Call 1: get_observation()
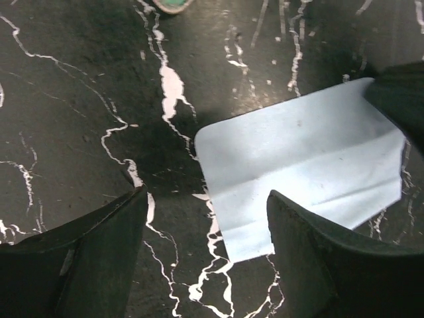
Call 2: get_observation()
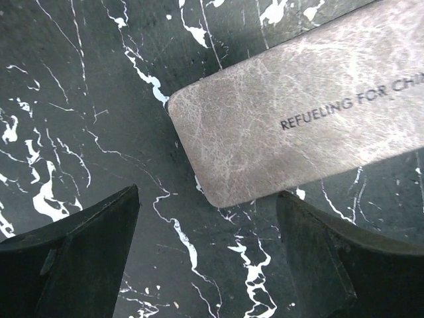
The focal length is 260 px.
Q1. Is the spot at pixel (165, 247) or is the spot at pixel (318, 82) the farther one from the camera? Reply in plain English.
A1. That's the spot at pixel (165, 247).

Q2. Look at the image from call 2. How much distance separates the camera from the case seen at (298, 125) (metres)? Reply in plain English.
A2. The case seen at (298, 125) sits about 0.119 m away.

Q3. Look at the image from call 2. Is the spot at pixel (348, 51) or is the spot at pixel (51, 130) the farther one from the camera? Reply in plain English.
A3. The spot at pixel (51, 130) lies farther out.

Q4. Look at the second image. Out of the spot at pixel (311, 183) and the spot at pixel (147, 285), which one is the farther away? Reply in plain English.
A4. That's the spot at pixel (147, 285).

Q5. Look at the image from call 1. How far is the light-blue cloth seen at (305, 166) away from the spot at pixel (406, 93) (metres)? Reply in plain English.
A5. Roughly 0.069 m in a straight line.

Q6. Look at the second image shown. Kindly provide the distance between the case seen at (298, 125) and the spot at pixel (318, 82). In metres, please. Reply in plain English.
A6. Roughly 0.020 m in a straight line.

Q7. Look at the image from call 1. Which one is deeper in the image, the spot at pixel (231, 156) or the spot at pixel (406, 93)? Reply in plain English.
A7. My answer is the spot at pixel (231, 156).

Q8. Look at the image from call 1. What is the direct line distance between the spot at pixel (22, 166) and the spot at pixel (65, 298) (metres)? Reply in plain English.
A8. I get 0.106 m.

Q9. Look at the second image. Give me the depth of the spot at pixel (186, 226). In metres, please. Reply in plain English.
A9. It's about 0.193 m away.

